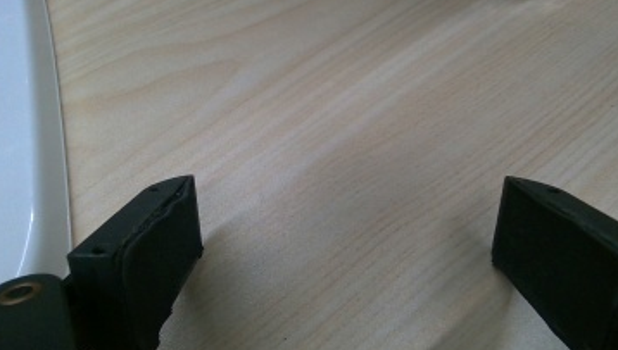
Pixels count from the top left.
> Out of the spot at [549, 266] and the spot at [102, 87], which is closer in?
the spot at [549, 266]
> camera to the spot at [259, 323] distance pls
approx. 0.097 m
> distance camera the spot at [610, 250]
approx. 0.060 m
> Based on this photo, what's the distance between the spot at [385, 90] and the spot at [549, 266]?
approx. 0.079 m
> Camera distance of the spot at [470, 214]?
approx. 0.110 m
> Determine whether the spot at [385, 90] is positioned at a distance of less than 0.3 m from the camera.
yes
> Estimate the distance from the camera to the spot at [548, 106].
approx. 0.128 m
